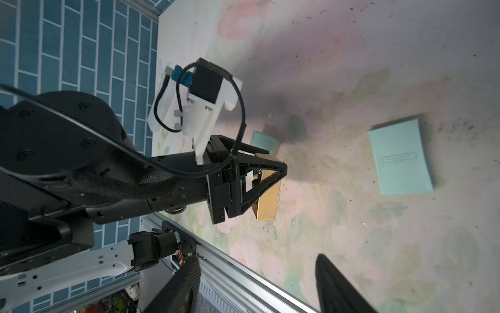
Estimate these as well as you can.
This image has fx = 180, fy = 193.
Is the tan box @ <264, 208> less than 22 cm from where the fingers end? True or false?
True.
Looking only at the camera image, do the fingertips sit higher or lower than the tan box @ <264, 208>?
Lower.
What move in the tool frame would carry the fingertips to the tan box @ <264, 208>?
Right by 1.4 cm, down by 6.1 cm, forward by 11.4 cm.
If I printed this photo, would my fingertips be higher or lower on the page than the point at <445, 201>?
Lower.
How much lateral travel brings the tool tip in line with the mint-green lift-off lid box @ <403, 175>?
Right by 18.0 cm.
